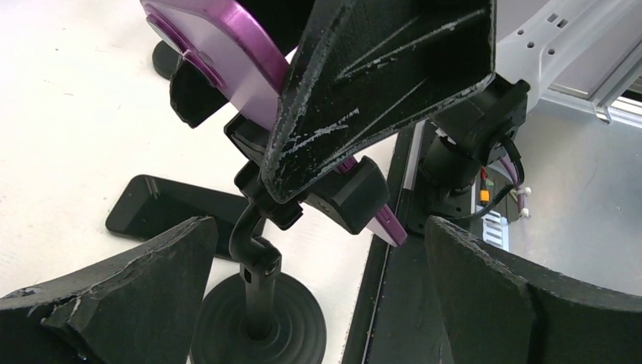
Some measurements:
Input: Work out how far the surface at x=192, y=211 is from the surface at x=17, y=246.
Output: Straight line: 15.3 centimeters.
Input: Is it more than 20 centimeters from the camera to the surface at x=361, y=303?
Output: Yes.
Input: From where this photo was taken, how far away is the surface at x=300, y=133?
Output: Its depth is about 9.3 centimeters.
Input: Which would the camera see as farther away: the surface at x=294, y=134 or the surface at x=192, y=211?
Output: The surface at x=192, y=211 is the more distant one.
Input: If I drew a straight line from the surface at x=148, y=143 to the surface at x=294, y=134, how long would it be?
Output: approx 38.4 centimeters
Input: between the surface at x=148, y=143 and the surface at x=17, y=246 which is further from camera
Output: The surface at x=148, y=143, by depth.
